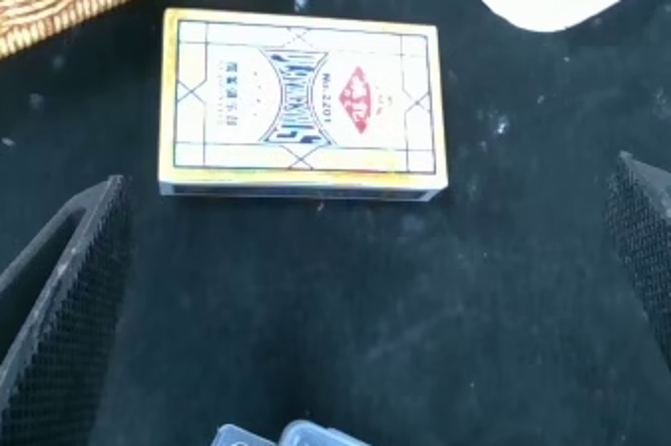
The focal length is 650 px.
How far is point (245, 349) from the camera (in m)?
0.212
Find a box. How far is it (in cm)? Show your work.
Position in the image: (301, 94)
Edge pixels: (163, 101), (441, 109)
Span in the image = sqrt((441 - 163)^2 + (109 - 101)^2) = 278 px
True span: about 9.4 cm
Distance from the camera = focal length * true span / span in the image = 650 * 9.4 / 278 = 22.0 cm
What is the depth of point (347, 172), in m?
0.213
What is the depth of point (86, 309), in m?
0.091
